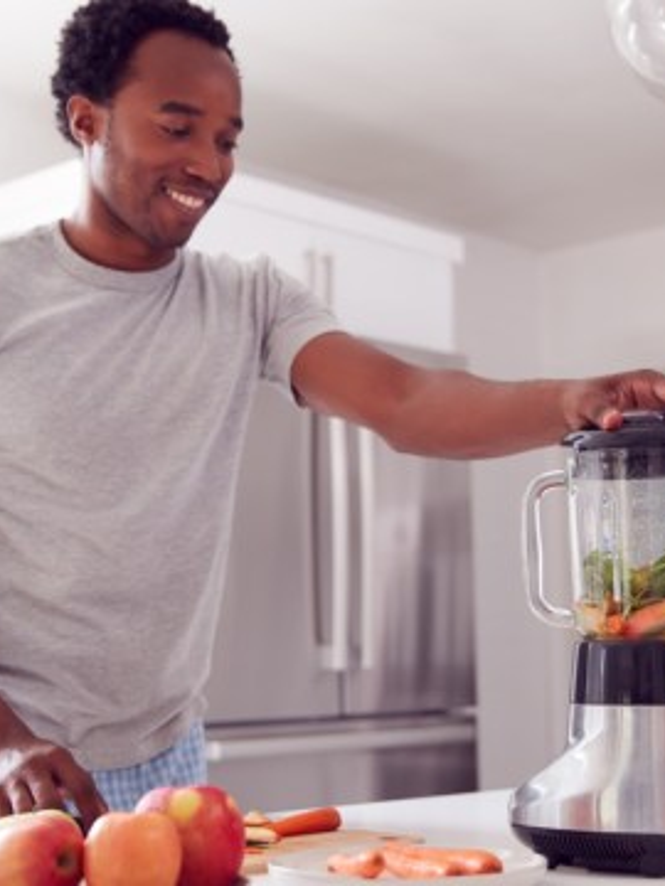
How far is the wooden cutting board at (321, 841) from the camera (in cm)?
127.2
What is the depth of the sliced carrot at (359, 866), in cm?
103.9
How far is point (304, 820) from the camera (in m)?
1.352
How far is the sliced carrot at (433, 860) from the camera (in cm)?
103.1
